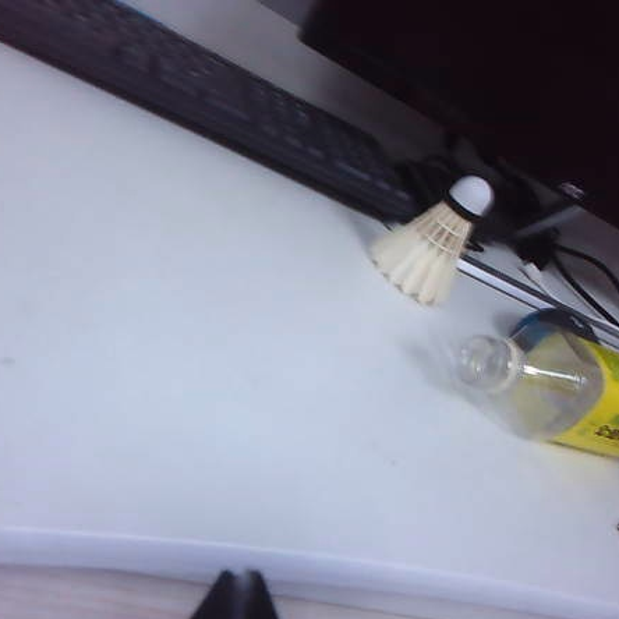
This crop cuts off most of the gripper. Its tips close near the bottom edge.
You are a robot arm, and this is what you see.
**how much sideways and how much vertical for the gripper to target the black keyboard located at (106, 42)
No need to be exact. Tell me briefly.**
12 cm left and 5 cm up, then it's aligned.

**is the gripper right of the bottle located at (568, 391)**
no

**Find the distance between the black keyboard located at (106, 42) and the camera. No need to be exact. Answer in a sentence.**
The camera is 40 cm from the black keyboard located at (106, 42).

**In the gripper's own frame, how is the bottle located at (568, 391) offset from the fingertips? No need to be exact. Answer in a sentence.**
Using the gripper's own axes, the move from the fingertips to the bottle located at (568, 391) is 15 cm right, 12 cm down and 23 cm forward.

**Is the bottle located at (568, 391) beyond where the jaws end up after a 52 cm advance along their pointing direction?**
no

